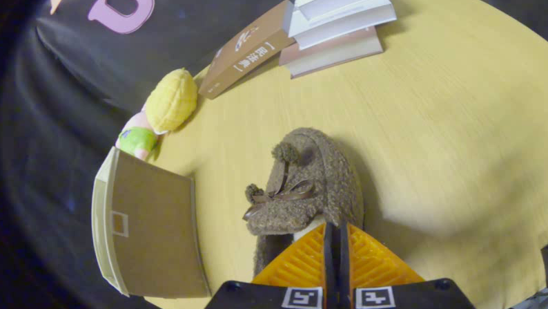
Question: In this picture, how far from the camera is pixel [405, 92]? No need to be exact.
Answer: 25 cm

Question: Can you tell how far the wooden table at [479, 124] is from the camera? No need to be exact.
Answer: 18 cm

Question: I need to know: is pixel [431, 202] nearer the camera than pixel [364, 192] is?
Answer: yes

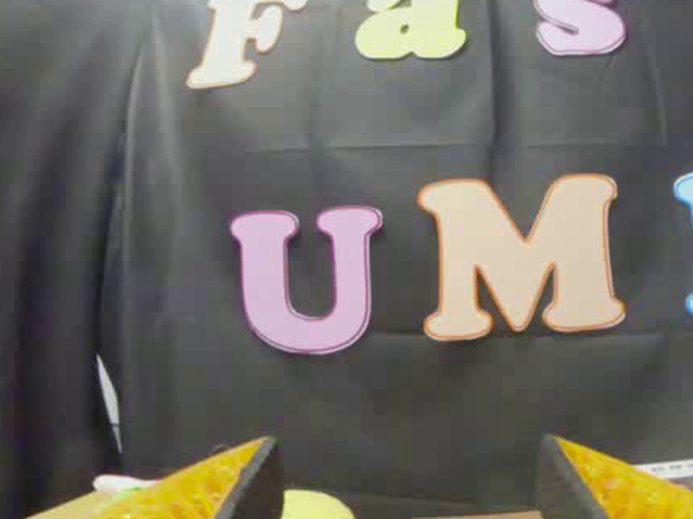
Question: In this picture, how far from the camera is pixel [154, 125]? No need to be exact.
Answer: 122 cm

Question: Can you tell how far pixel [355, 124] is from the camera? No need to be exact.
Answer: 107 cm

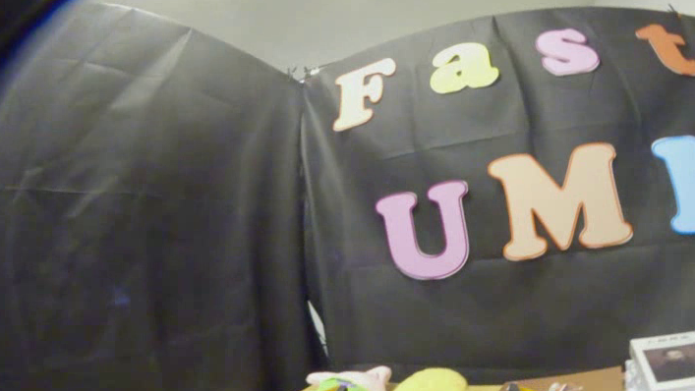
Question: In this picture, how far from the camera is pixel [390, 160]? No need to be exact.
Answer: 114 cm

Question: Can you tell how far pixel [550, 92] is from the camera? No need to be exact.
Answer: 82 cm

